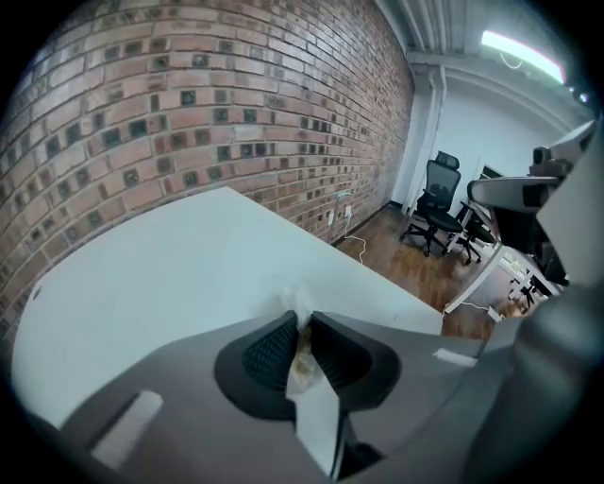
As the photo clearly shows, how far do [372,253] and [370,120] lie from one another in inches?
47.32

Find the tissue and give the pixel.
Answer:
(296, 299)

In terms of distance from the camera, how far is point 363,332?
66mm

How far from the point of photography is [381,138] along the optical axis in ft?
3.62

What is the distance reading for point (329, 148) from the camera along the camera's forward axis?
70.9 cm

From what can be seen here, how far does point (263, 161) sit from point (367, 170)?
3.545ft

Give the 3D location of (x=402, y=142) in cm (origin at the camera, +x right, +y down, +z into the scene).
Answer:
(159.3, -156.2, 169.3)

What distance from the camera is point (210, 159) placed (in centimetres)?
36.0

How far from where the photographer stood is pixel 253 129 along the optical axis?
39.9 centimetres

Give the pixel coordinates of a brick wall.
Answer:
(188,103)

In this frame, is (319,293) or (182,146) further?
(182,146)

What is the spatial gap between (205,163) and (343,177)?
87.0 cm

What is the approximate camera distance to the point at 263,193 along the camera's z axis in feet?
1.85

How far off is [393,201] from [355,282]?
3030 millimetres

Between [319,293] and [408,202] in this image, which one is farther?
[408,202]

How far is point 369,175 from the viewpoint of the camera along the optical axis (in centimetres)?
125.5

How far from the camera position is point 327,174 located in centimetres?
80.5

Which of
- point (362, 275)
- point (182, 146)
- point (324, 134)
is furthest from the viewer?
point (324, 134)

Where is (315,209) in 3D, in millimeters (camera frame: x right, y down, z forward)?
(88, -200, 880)
